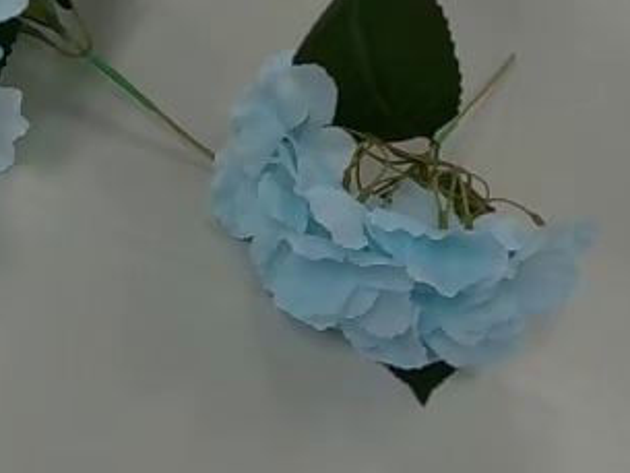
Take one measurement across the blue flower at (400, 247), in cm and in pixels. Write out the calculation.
True span ~ 16.2 cm
Opposite edges: (228, 146), (527, 322)
Apparent span = sqrt((527 - 228)**2 + (322 - 146)**2) = 347 px
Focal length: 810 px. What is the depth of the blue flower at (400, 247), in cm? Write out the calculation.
Distance = focal length * true span / apparent span = 810 * 16.2 / 347 = 37.8 cm
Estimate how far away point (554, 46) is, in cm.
57.4
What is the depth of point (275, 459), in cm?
34.6
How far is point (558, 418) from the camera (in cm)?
40.9
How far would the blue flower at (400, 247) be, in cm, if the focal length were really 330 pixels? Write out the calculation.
Distance = focal length * true span / apparent span = 330 * 16.2 / 347 = 15.4 cm
